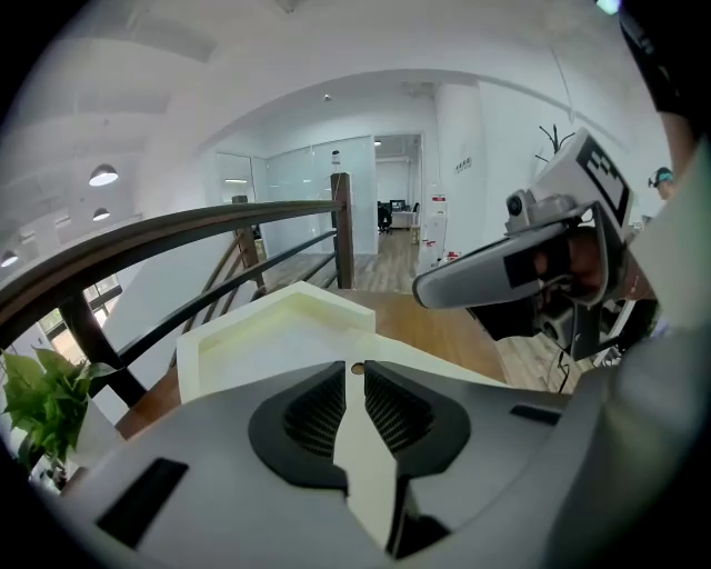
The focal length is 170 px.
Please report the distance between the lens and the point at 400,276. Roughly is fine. The point at 400,276 sits about 2.5m away.
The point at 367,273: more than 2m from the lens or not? Yes.
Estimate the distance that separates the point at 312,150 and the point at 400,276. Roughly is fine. About 3.1m.
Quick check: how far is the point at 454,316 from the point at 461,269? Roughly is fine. It's about 0.3m.
